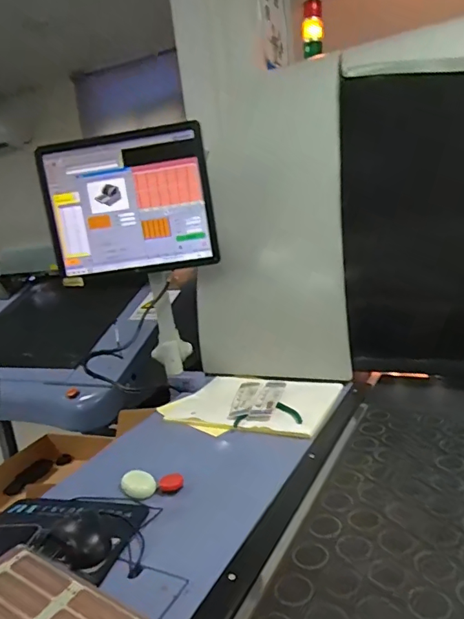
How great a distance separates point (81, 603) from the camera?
0.412 m

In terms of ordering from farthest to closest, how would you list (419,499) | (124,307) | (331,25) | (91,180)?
(124,307) > (331,25) > (91,180) > (419,499)

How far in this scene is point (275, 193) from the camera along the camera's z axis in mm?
1366

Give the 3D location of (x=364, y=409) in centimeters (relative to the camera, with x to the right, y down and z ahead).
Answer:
(25.7, 19.3, 94.3)

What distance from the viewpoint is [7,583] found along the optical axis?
0.422 metres

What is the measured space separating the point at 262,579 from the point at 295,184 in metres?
1.044

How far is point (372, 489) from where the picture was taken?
690 mm

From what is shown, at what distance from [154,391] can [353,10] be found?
1538 millimetres

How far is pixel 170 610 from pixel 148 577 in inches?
2.43

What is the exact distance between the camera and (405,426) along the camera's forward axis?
86.2 centimetres

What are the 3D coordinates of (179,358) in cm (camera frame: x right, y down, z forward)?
(-13.2, 12.4, 122.4)

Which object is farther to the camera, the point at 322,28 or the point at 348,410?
the point at 322,28

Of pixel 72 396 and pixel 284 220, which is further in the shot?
pixel 72 396

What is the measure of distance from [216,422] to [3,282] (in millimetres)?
1852

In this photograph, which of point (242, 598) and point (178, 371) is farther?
point (178, 371)

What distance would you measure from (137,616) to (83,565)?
235 millimetres

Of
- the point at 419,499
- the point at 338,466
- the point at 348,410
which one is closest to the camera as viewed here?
the point at 419,499

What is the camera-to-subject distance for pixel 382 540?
23.26 inches

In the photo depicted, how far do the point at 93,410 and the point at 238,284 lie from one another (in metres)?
0.823

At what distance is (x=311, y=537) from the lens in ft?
1.987

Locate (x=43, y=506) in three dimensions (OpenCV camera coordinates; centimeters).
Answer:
(-29.0, 30.4, 74.8)

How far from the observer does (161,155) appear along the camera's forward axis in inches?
43.79

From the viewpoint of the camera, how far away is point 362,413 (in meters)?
0.922
